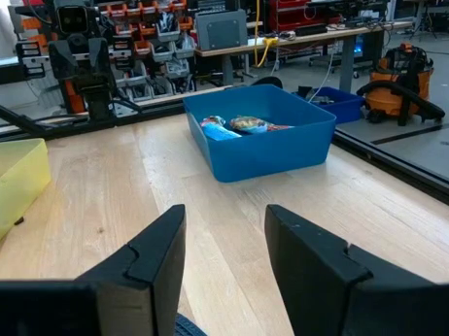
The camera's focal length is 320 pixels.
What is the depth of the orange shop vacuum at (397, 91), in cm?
244.2
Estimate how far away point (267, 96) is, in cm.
64.4
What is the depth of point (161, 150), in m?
0.587
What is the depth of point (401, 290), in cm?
4.7
